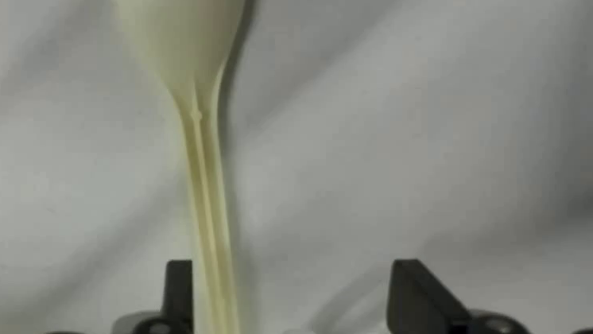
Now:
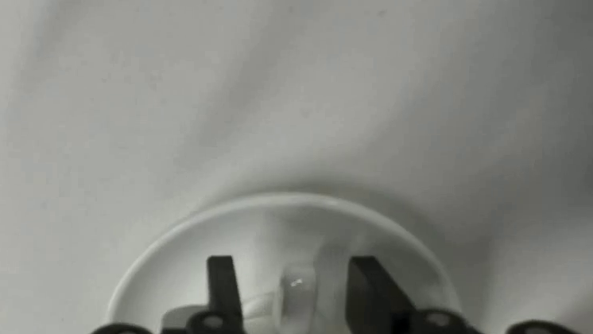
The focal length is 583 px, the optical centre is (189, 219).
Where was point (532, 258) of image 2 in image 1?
out of view
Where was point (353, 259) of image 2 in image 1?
on the gripper
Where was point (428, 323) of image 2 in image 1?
on the gripper
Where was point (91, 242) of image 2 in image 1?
out of view
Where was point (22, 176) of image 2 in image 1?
out of view
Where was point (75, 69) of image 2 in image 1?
out of view
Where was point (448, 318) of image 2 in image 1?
on the gripper
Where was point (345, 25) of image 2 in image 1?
out of view
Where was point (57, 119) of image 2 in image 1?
out of view
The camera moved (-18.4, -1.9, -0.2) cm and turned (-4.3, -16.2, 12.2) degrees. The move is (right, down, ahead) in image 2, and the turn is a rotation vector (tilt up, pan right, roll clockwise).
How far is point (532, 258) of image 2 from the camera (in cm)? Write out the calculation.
Same point in image 1: out of view, so can't triangulate
Depth by eye: about 19.7 cm
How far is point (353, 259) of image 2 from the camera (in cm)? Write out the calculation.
Same point in image 1: it moves with the camera, so can't triangulate
Depth by eye: about 16.7 cm
